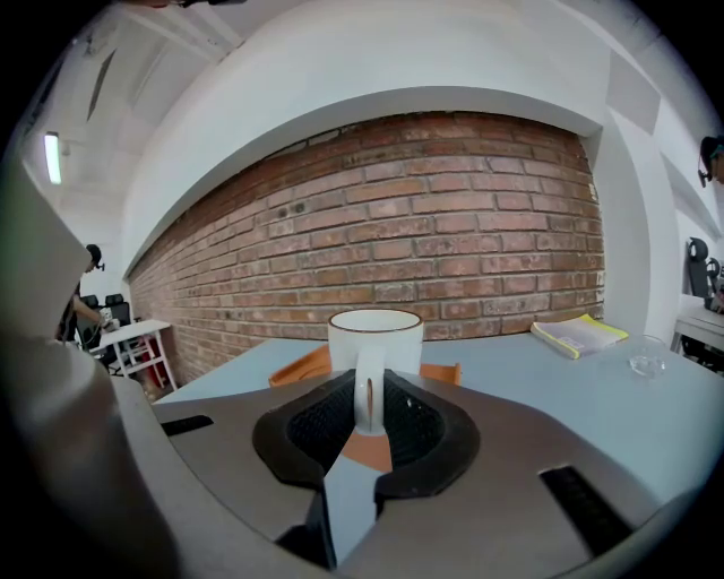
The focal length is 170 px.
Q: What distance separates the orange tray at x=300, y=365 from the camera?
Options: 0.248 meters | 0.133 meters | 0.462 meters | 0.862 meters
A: 0.248 meters
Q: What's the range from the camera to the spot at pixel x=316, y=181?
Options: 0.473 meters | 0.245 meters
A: 0.473 meters
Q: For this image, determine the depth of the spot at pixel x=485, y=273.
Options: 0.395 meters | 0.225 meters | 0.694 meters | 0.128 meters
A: 0.395 meters
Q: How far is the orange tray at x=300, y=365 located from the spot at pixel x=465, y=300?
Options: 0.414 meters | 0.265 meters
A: 0.414 meters
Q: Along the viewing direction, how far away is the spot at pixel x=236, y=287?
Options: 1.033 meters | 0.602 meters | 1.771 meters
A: 0.602 meters
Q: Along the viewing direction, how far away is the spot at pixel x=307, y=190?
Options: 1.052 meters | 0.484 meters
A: 0.484 meters
